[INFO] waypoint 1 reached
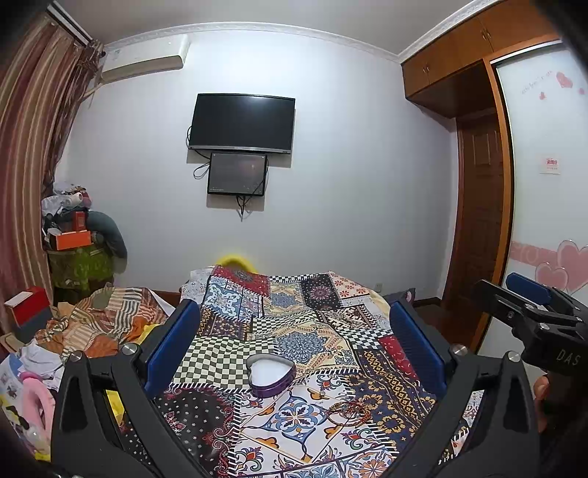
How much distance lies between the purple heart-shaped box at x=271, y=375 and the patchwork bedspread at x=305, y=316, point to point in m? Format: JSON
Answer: {"value_m": 0.29}
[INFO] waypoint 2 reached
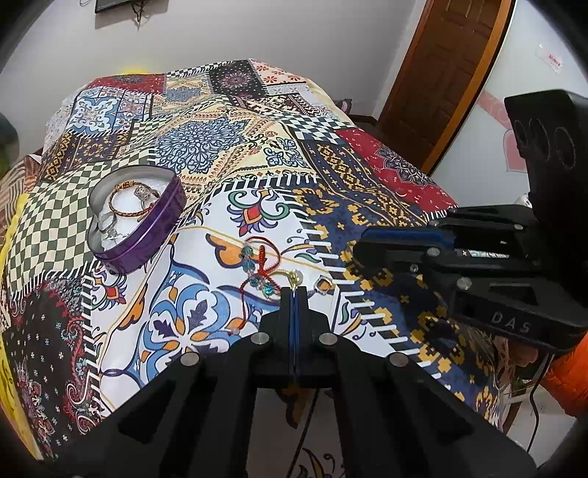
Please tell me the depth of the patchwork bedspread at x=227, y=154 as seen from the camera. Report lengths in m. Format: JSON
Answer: {"value_m": 0.22}
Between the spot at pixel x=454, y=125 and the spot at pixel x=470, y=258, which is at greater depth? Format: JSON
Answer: {"value": "spot at pixel x=454, y=125"}
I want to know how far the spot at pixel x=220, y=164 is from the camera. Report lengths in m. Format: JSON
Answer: {"value_m": 0.22}
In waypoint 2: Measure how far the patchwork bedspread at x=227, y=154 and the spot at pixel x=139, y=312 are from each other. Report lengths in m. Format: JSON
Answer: {"value_m": 0.17}
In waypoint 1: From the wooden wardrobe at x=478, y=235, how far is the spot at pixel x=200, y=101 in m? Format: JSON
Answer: {"value_m": 2.55}
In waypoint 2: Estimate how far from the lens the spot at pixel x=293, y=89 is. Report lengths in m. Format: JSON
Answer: {"value_m": 0.55}
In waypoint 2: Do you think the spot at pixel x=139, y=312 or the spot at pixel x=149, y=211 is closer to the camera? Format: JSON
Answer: {"value": "spot at pixel x=139, y=312"}
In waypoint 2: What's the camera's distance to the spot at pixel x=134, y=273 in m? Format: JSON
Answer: {"value_m": 0.15}
